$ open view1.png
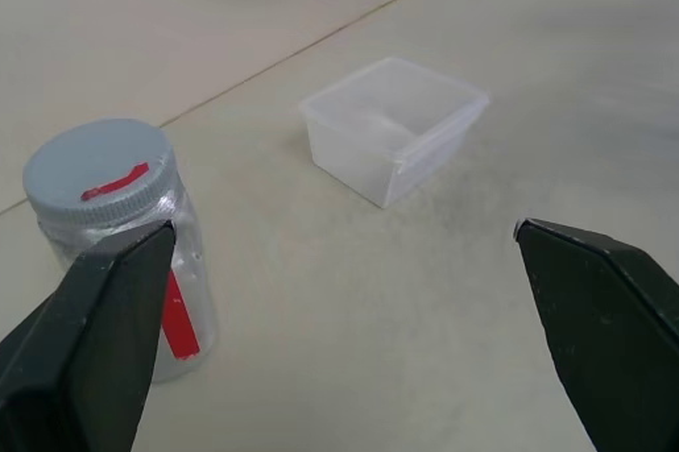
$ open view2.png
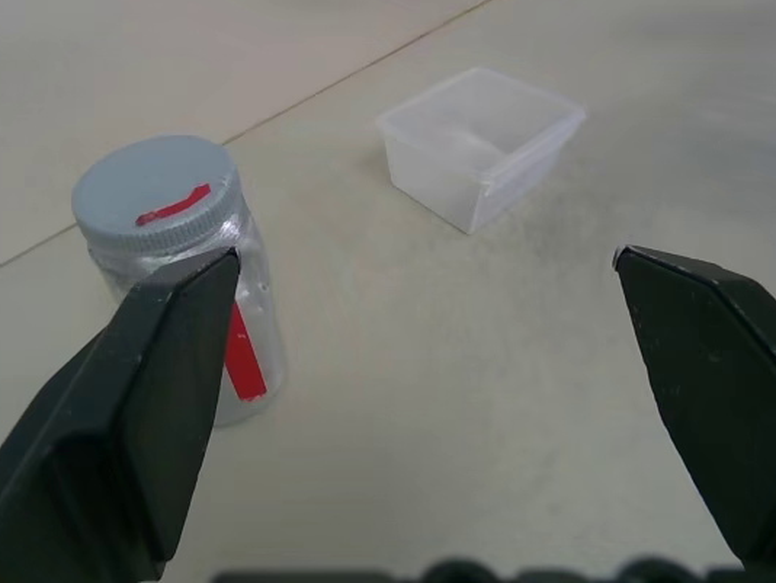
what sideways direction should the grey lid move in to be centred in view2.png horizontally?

right

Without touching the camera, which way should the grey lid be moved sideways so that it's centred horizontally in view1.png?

right

